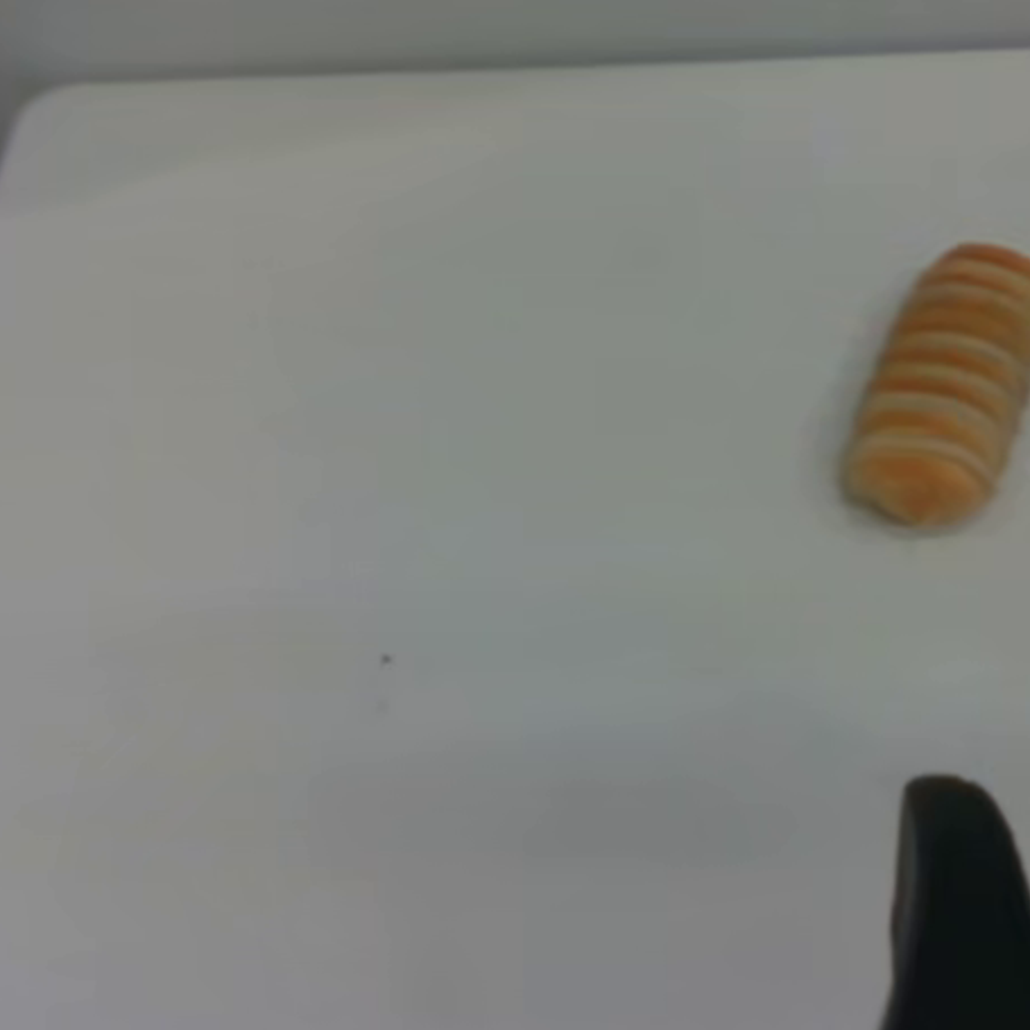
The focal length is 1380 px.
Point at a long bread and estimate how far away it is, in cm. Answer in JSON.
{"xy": [947, 385], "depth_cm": 56.1}
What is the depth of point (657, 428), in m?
0.598
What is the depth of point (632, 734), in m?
0.516
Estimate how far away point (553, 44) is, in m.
0.736
